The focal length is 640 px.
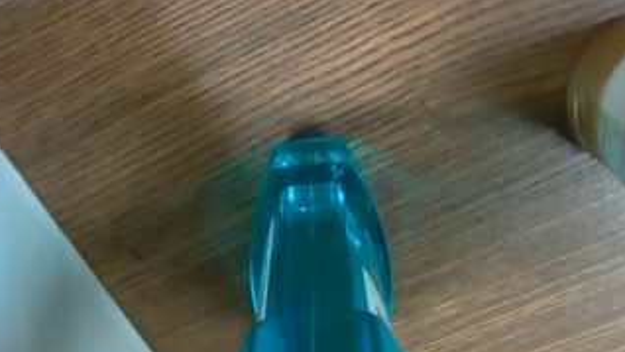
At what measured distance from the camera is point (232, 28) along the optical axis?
189 millimetres

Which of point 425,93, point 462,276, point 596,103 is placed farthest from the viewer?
point 462,276

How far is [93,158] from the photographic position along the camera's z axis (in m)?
0.202

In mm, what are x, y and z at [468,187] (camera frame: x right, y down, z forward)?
(51, 4, 205)

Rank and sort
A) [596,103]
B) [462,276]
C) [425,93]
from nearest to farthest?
[596,103] → [425,93] → [462,276]

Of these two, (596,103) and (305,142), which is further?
(305,142)

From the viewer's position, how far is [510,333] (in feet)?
0.736

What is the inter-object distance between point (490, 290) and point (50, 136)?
0.495 feet

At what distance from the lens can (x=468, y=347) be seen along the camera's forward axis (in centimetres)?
22.6

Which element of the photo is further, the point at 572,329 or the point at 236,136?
the point at 572,329

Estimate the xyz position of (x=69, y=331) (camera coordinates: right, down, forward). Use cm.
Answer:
(-6.9, 4.5, 18.6)

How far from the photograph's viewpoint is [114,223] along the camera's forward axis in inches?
8.23

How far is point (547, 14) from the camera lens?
187 mm

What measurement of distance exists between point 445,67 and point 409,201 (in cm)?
4.4

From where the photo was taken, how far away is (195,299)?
218 mm

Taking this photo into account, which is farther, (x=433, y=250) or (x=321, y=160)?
(x=433, y=250)

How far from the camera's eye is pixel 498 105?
196 millimetres

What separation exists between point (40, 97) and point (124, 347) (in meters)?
0.081

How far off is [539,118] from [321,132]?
0.226ft

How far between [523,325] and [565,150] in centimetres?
6.7

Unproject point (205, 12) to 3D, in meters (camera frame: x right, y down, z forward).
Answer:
(-0.030, -0.046, 0.187)

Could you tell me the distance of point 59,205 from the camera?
20.7 cm
